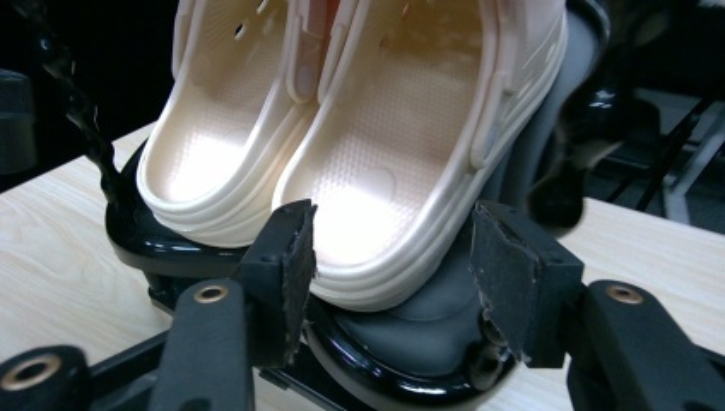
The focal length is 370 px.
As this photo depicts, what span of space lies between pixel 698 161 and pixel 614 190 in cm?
50.7

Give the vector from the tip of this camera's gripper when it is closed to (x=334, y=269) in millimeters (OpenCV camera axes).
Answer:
(-21, 19, 50)

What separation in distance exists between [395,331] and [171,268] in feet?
0.444

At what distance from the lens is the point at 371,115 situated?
19.4cm

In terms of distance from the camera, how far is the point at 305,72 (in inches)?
7.56

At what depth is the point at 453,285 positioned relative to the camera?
0.199 m

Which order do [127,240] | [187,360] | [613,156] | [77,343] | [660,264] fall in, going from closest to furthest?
[187,360], [127,240], [77,343], [660,264], [613,156]

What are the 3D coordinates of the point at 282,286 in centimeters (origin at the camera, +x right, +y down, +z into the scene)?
(-1.5, 1.6, 7.2)

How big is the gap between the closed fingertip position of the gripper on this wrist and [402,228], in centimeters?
6.1

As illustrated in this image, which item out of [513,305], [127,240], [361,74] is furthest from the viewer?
[127,240]

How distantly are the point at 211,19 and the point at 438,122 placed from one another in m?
0.144

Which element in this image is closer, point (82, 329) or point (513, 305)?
point (513, 305)

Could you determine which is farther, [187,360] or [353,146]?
[353,146]

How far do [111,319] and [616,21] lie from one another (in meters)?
0.366

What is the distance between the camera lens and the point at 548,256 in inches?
2.92

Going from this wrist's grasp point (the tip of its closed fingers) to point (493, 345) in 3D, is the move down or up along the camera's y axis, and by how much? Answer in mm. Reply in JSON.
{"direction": "down", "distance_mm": 47}

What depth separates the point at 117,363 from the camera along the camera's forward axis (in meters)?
0.061

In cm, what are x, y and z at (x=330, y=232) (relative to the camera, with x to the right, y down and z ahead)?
(-1.4, 1.2, 17.6)

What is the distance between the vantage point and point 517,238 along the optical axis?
0.083m

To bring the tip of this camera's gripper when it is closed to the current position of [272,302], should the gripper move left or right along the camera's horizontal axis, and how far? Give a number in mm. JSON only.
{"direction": "left", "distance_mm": 26}

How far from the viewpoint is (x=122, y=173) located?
255 millimetres

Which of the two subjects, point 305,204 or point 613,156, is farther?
point 613,156

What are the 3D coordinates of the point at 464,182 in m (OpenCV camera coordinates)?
(0.047, -0.011, 0.170)

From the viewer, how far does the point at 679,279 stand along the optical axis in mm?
353

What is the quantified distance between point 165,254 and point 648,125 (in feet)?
4.338

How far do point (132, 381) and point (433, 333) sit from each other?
0.471 ft

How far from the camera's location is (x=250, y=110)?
8.86 inches
